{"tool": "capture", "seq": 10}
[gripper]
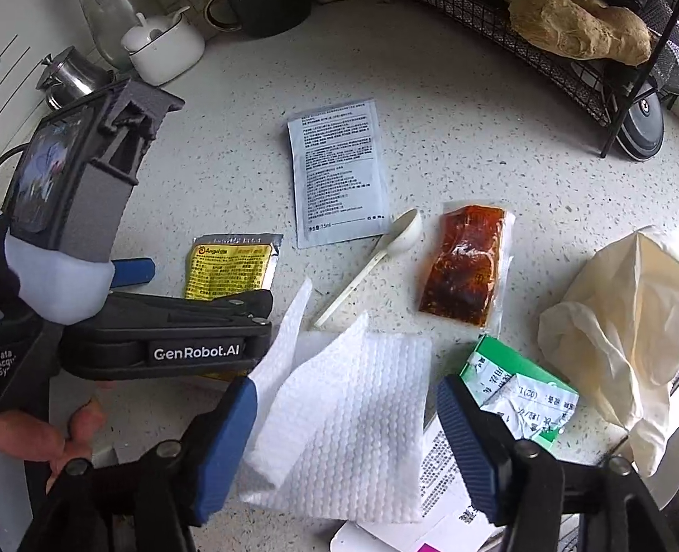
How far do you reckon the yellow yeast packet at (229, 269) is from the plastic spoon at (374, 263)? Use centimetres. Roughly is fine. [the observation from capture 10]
about 9 cm
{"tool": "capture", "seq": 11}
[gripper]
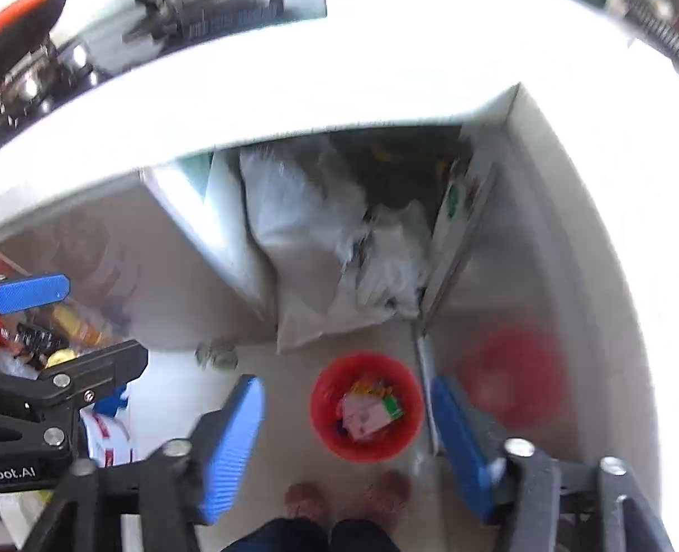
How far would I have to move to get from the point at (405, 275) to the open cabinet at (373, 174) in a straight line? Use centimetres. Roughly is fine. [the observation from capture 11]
about 23 cm
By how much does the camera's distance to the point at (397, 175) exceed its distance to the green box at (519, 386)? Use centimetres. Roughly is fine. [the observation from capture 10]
about 8 cm
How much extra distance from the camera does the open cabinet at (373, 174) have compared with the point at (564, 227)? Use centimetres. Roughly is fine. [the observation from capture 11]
about 39 cm
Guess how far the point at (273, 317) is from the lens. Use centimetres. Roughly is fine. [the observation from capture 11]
about 77 cm
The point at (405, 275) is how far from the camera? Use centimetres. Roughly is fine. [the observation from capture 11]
about 69 cm
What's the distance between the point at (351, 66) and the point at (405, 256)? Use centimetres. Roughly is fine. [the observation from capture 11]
about 50 cm
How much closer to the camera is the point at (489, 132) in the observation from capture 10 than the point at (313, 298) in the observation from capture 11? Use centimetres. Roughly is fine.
58 cm
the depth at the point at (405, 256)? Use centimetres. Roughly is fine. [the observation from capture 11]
about 66 cm
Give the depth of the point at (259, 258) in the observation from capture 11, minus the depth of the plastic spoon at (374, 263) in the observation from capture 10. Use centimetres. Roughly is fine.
50 cm
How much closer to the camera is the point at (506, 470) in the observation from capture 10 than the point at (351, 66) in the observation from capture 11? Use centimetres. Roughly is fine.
12 cm
